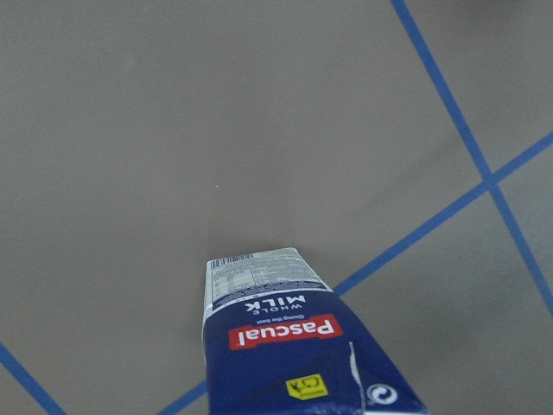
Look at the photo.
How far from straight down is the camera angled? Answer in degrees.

about 14°

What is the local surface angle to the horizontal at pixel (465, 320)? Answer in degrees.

about 0°

